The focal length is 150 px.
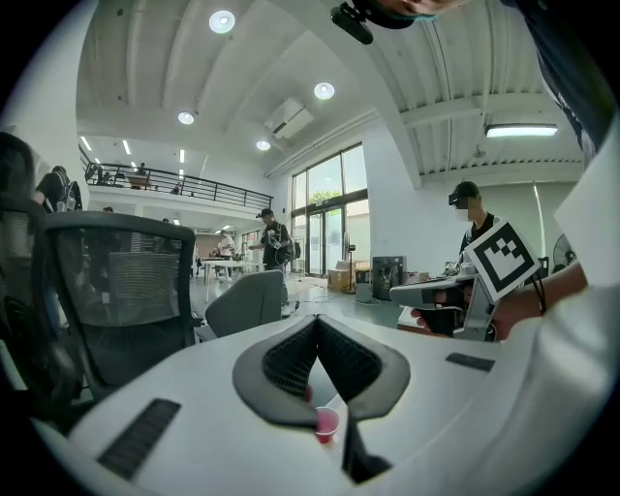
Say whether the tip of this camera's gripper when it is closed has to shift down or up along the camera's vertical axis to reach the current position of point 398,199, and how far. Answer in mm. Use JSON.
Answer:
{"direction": "up", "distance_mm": 1172}

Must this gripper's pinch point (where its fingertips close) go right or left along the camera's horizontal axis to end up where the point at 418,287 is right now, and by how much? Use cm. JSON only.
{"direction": "right", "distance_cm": 12.4}

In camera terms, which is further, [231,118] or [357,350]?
[231,118]

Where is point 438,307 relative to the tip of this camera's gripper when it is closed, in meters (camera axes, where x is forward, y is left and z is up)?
(0.026, -0.144, -0.022)

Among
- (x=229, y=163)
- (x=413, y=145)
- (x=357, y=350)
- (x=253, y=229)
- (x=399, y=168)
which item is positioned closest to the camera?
(x=357, y=350)

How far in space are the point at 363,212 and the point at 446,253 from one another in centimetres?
232.1

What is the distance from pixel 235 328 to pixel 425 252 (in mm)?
3632

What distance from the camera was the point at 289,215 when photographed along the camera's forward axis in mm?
5434

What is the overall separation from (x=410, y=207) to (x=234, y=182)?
5414 millimetres

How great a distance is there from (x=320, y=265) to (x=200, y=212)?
4081 mm

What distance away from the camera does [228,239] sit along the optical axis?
12.028ft

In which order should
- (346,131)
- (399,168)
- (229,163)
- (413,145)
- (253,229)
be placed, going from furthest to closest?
(253,229) → (229,163) → (346,131) → (399,168) → (413,145)

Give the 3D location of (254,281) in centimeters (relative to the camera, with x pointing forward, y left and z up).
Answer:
(58.8, 24.6, -15.4)

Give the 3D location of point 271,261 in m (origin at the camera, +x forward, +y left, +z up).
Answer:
(1.970, 0.560, -0.218)

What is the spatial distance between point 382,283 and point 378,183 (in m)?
2.506

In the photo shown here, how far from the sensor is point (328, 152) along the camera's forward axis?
14.237 ft

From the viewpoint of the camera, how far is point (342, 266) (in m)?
3.678

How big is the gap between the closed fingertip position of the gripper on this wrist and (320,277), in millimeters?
4641

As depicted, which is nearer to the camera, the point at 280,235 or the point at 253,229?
the point at 280,235

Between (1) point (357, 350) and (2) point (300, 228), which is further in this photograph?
(2) point (300, 228)

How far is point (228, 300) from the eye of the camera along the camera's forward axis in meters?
0.510

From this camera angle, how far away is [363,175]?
12.752ft

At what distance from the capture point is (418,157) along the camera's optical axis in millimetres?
2149

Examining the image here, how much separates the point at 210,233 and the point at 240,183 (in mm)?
2070

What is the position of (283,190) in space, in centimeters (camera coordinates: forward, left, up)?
(544.5, 112.8, 214.7)

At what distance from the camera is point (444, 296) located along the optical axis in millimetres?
130

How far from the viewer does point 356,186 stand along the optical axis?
4.048 m
